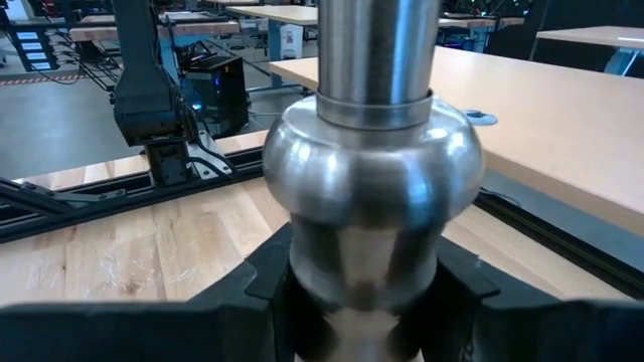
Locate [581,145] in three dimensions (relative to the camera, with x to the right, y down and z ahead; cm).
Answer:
(38.2, -4.9, 47.1)

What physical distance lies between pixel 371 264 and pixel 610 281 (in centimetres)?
41.4

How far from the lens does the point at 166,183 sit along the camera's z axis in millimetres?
469

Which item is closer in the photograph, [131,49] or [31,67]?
[131,49]

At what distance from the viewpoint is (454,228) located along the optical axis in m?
0.408

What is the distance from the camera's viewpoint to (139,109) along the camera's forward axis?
38.1 cm

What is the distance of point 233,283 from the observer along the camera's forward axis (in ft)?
0.212

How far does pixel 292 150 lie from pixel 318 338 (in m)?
0.045

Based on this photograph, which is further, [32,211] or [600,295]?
[32,211]

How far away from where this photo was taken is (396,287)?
0.066 metres

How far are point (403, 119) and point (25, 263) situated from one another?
18.76 inches

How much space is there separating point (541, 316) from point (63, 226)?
0.525m

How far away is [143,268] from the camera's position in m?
0.359

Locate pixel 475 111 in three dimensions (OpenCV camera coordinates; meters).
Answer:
(0.278, -0.122, 0.579)

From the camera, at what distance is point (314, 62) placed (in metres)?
1.009

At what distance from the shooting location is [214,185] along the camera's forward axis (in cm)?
50.2

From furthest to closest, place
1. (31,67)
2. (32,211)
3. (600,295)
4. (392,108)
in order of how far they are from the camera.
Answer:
(31,67) → (32,211) → (600,295) → (392,108)
